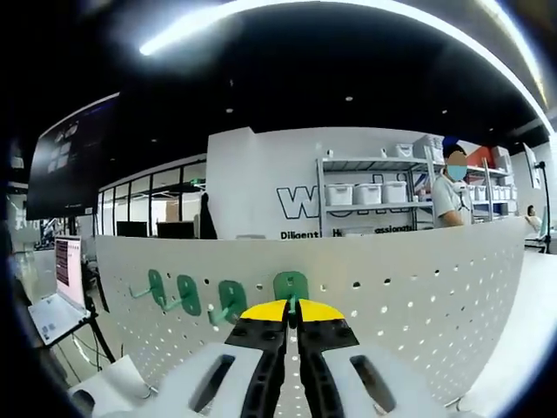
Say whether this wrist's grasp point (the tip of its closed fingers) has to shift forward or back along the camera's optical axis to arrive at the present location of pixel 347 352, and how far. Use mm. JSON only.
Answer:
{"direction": "back", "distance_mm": 77}

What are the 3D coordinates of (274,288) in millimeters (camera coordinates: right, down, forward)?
(-11, 56, 131)

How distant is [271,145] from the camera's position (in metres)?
2.659

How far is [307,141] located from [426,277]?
275.7 centimetres

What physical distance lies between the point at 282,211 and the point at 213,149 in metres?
1.512

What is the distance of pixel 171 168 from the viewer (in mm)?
3401

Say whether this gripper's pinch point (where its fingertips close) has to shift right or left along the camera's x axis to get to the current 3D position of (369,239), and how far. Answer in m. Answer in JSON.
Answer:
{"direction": "right", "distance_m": 0.048}

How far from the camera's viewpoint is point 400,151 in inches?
81.39

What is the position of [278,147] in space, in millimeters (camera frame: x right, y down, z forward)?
(-160, -1002, 2653)

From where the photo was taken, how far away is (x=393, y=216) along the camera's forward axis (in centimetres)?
249.4

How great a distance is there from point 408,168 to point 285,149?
1895 mm

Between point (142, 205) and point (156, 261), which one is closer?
point (156, 261)

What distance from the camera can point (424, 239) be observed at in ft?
0.395

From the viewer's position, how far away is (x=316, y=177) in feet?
8.549

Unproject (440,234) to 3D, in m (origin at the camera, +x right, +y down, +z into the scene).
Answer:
(0.129, 0.018, 0.118)

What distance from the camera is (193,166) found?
131.38 inches

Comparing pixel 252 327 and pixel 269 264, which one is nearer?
pixel 252 327

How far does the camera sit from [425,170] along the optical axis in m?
2.286

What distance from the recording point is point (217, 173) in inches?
104.22

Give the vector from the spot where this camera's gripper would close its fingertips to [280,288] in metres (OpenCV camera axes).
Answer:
(-0.018, 0.000, 0.001)

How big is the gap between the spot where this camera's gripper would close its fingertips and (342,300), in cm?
3.2

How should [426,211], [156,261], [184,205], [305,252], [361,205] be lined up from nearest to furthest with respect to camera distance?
[305,252]
[156,261]
[361,205]
[426,211]
[184,205]

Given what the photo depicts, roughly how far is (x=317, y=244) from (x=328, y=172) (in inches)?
99.54

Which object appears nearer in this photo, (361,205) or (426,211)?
(361,205)

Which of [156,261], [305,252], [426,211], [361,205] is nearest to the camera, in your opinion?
[305,252]

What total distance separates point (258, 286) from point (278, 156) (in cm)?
267.6

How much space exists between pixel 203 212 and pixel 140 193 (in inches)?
113.09
